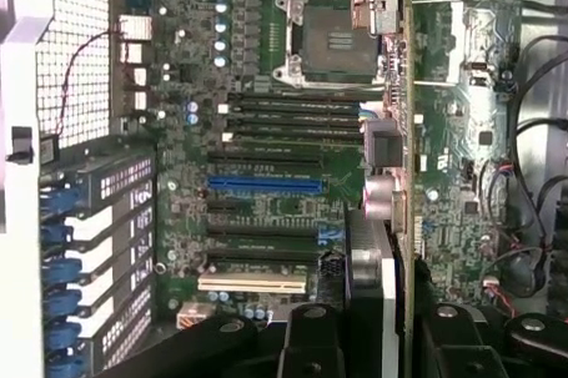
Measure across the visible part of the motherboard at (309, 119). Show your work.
True span ≈ 29.2 cm
Endpoints: (137, 114), (506, 126)
Span in the image = √((506 - 137)² + (126 - 114)²) = 369 px
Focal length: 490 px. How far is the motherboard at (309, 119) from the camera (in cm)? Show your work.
Depth = focal length × true span / span in the image = 490 × 29.2 / 369 = 38.8 cm
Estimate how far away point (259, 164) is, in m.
0.388
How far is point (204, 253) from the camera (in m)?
0.401
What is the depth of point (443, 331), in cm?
9.9
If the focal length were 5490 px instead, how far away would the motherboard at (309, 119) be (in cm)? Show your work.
Depth = focal length × true span / span in the image = 5490 × 29.2 / 369 = 434.4 cm
